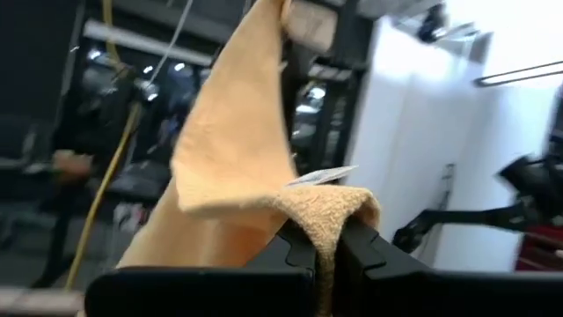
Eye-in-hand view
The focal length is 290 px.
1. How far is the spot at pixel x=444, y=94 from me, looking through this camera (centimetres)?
288.7
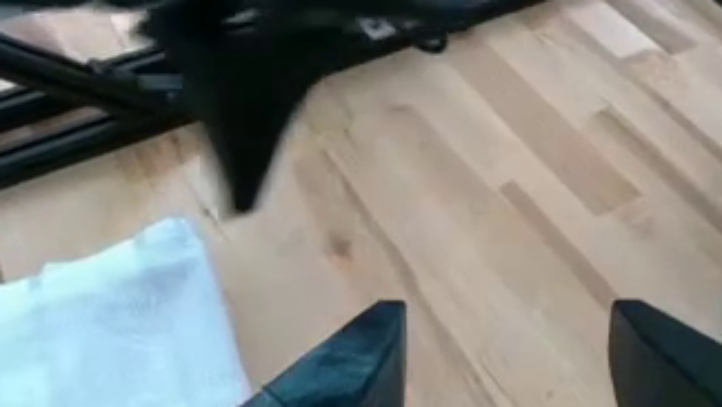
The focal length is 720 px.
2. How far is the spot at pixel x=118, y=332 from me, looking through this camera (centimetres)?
41.1
